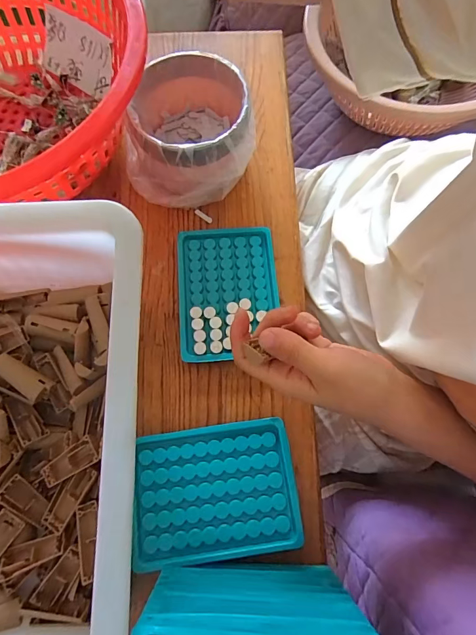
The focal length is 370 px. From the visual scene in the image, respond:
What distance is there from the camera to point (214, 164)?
1.144 ft

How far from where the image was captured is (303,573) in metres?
0.289

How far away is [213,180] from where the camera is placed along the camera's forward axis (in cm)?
35.7

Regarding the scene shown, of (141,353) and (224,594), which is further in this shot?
(141,353)

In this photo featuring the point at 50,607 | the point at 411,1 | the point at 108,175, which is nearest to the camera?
the point at 411,1

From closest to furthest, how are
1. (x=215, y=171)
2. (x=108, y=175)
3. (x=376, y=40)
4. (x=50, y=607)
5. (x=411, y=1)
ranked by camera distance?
1. (x=411, y=1)
2. (x=376, y=40)
3. (x=50, y=607)
4. (x=215, y=171)
5. (x=108, y=175)

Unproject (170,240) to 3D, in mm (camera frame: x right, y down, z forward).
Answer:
(-72, -82, 388)

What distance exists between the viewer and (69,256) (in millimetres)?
297

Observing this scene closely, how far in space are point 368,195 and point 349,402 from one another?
23.2 centimetres

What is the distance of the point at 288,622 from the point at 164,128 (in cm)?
43.8

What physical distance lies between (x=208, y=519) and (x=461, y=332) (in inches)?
9.12

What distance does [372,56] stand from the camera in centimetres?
25.7

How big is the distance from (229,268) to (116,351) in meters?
0.139

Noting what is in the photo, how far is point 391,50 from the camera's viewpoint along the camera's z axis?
9.90 inches

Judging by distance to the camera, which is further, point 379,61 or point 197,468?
point 197,468

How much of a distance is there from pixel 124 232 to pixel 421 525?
34.1 centimetres

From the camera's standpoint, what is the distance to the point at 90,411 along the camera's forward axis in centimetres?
30.9

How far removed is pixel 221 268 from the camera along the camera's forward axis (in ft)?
1.220

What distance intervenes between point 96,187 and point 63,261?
0.142 meters

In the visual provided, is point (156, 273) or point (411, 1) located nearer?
point (411, 1)

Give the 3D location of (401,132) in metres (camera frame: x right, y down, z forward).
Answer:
(0.210, -0.239, 0.474)

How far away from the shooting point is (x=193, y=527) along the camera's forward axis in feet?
0.993

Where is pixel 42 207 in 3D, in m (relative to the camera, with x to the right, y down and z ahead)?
(-0.140, -0.079, 0.258)
